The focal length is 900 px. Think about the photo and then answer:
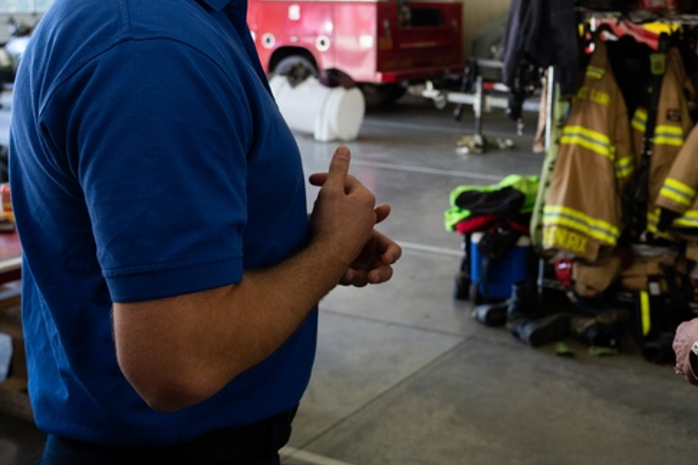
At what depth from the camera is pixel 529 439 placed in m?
3.77

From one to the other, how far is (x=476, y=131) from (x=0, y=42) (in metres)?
7.68

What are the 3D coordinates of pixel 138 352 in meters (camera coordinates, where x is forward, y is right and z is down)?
(1.02, -0.22, 0.13)

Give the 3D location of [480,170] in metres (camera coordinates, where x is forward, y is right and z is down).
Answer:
(9.08, 1.34, -0.63)

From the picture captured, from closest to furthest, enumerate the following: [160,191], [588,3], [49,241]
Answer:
1. [160,191]
2. [49,241]
3. [588,3]

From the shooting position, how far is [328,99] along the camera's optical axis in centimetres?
1072

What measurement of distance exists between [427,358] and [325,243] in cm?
353

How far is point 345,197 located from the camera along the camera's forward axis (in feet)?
4.17

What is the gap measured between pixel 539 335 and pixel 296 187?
3.69 meters

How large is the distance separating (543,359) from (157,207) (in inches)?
153

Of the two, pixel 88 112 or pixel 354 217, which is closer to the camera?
pixel 88 112

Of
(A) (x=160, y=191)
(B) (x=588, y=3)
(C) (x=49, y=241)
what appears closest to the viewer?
(A) (x=160, y=191)

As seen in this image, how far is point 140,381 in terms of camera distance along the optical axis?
3.44ft

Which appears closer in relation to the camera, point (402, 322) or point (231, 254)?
point (231, 254)

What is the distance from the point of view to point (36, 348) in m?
1.38

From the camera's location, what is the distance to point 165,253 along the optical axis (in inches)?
38.5

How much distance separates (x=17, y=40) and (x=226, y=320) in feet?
43.1

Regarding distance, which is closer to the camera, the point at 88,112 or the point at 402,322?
the point at 88,112

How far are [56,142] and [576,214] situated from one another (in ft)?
13.0

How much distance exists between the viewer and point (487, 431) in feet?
12.7

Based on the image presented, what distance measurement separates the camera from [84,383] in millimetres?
1274

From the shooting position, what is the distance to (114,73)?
0.99 meters

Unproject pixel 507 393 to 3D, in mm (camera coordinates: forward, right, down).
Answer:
(4230, 745, 752)
